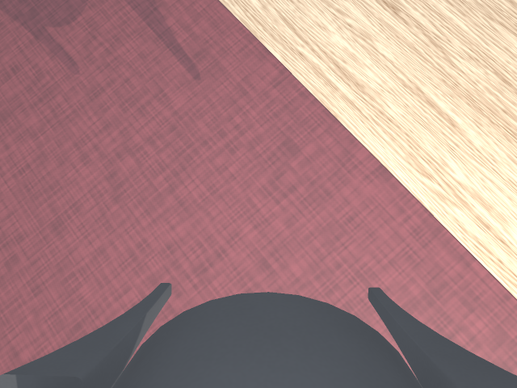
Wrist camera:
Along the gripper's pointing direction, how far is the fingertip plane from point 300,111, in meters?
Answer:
Around 0.154 meters to go.
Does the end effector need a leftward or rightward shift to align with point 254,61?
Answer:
Left!
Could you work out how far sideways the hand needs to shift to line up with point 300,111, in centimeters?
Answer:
Just about 2.9 centimeters right.
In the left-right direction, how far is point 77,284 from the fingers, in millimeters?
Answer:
Should be 180 millimeters left.
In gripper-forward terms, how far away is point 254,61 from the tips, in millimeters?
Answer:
173 millimeters ahead.
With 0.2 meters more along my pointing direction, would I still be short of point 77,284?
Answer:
no
